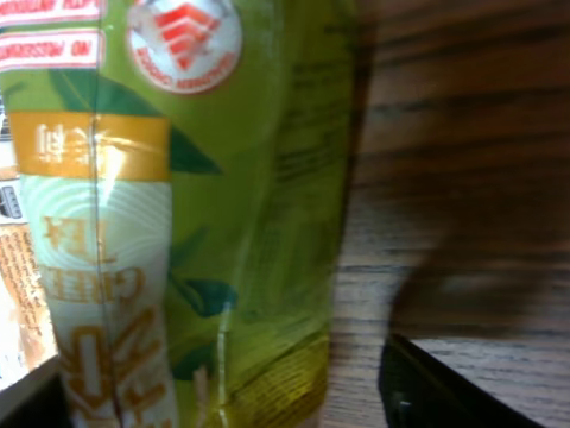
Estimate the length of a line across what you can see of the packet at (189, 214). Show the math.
Physical size ≈ 6.1 cm
Endpoints: (26, 214), (340, 214)
Size in the image = 340 - 26 = 314 px
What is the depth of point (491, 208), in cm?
8.0
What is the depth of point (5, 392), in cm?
6.4
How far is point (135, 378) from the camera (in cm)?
6.4
